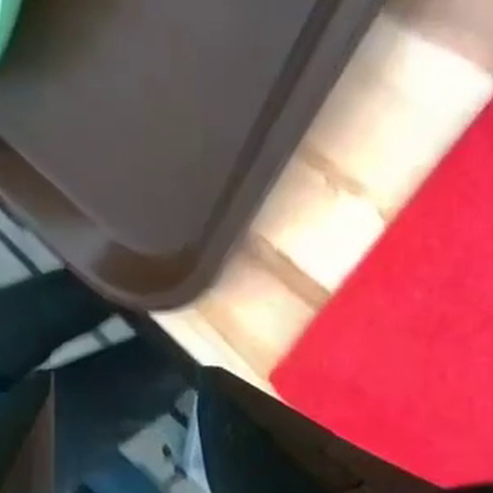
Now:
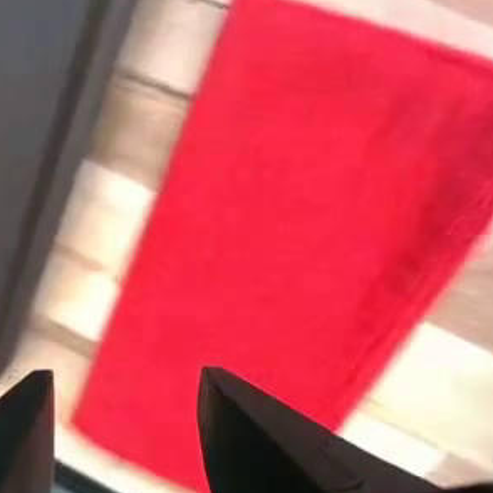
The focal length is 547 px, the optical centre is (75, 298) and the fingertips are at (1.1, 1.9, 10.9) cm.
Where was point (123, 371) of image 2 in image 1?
[356, 333]
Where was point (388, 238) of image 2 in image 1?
out of view
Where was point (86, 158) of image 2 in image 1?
[380, 17]
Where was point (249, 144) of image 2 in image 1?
out of view
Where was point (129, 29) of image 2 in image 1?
out of view
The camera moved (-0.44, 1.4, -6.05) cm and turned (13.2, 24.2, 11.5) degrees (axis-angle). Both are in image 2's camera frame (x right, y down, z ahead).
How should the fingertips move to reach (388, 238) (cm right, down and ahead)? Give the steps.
In image 1: out of view, so can't triangulate
Estimated depth ≈ 21.1 cm
Right of the camera = (x - centre x) × depth / focal length = (388 - 75) × 21.1 / 547 = 12.1 cm
Down from the camera = (y - centre y) × depth / focal length = (238 - 298) × 21.1 / 547 = -2.3 cm
From the fingertips = (right, down, depth) - fingertips = (12.1, -2.3, 21.1) - (1.1, 1.9, 10.9) = (11.0, -4.2, 10.2) cm
Between the fingers? no
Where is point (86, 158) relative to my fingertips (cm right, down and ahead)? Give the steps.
In image 1: (380, 17)
Lens distortion: too large to triangulate
Estimated depth ≈ 23.0 cm
Right of the camera = (x - centre x) × depth / focal length = (86 - 75) × 23.0 / 547 = 0.5 cm
Down from the camera = (y - centre y) × depth / focal length = (158 - 298) × 23.0 / 547 = -5.9 cm
From the fingertips = (right, down, depth) - fingertips = (0.5, -5.9, 23.0) - (1.1, 1.9, 10.9) = (-0.6, -7.8, 12.1) cm
Between the fingers? no
